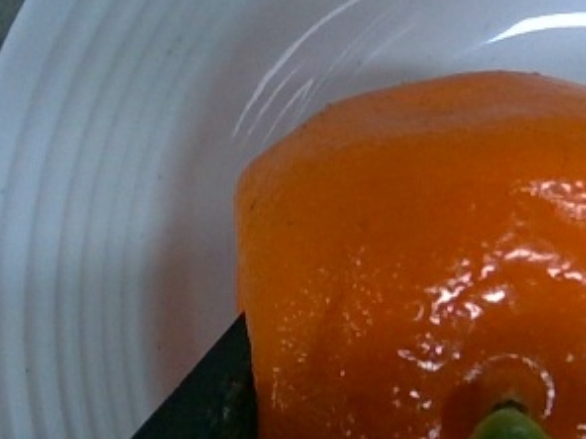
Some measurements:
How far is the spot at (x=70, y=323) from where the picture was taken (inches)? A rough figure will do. 5 in
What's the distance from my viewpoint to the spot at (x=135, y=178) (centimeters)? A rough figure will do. 14 cm
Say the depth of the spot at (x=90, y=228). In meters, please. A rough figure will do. 0.13 m
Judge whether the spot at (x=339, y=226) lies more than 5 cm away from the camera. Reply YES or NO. YES
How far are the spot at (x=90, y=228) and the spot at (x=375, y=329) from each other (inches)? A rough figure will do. 3 in
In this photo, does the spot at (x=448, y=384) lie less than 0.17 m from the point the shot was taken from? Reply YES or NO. YES
